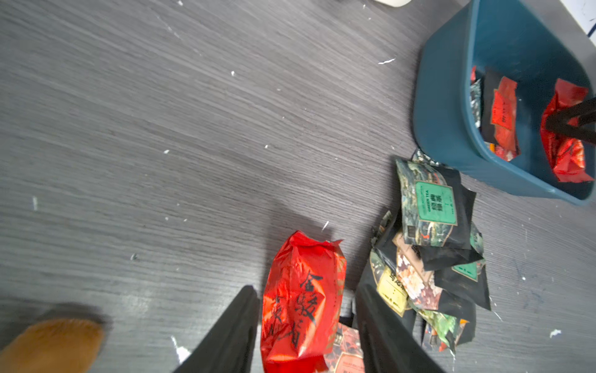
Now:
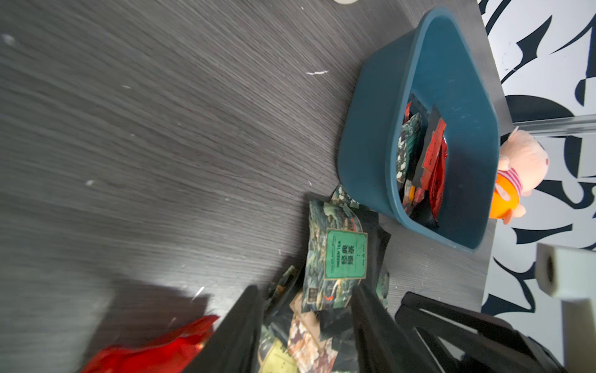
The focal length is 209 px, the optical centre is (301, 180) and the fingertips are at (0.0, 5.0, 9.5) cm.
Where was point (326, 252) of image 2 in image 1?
[416, 199]
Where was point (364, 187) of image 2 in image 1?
[443, 140]
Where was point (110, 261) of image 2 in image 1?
[277, 195]
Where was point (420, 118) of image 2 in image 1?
[483, 83]
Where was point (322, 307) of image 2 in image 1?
[422, 243]
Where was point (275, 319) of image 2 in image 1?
[382, 249]
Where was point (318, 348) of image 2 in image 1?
[423, 281]
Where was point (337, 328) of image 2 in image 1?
[439, 264]
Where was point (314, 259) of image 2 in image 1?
[407, 203]
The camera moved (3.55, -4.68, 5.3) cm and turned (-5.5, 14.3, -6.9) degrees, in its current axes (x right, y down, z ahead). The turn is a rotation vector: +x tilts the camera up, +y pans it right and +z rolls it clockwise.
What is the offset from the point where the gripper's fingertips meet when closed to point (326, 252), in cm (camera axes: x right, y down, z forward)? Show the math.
Same point in image 1: (416, 199)
Lens distortion: small
Without the rotation = (416, 199) rotated by (5.5, -14.3, 6.9) degrees = (353, 187)
Shift in y = 187 - 252 = -65 px
Pixels from centre = 187 - 180 = 7 px
Depth = (focal length · move down - pixels from centre · move ahead) / shift = (209 · (-4.68) - 7 · 5.3) / (-65) = (-978.12 - 37.1) / (-65) = -1015.22 / (-65) = 15.6 cm
Right of the camera ≈ 1.8 cm
Down from the camera ≈ 5.1 cm
Offset = (right, down, depth) - fingertips = (1.8, 5.1, 15.6) - (0.0, 5.0, 9.5) = (1.8, 0.1, 6.1) cm
Between the fingers? no
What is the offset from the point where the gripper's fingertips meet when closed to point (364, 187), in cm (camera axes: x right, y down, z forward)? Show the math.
Same point in image 1: (443, 140)
Lens distortion: small
Without the rotation = (443, 140) rotated by (5.5, -14.3, 6.9) degrees = (383, 138)
Shift in y = 138 - 187 = -49 px
Pixels from centre = 138 - 180 = -42 px
Depth = (focal length · move down - pixels from centre · move ahead) / shift = (209 · (-4.68) - (-42) · 5.3) / (-49) = (-978.12 - (-222.6)) / (-49) = -755.52 / (-49) = 15.4 cm
Right of the camera = (x - centre x) · depth / focal length = (364 - 301) · 15.4 / 209 = 4.6 cm
Down from the camera = (y - centre y) · depth / focal length = (187 - 180) · 15.4 / 209 = 0.5 cm
Offset = (right, down, depth) - fingertips = (4.6, 0.5, 15.4) - (0.0, 5.0, 9.5) = (4.6, -4.5, 5.9) cm
Between the fingers? no
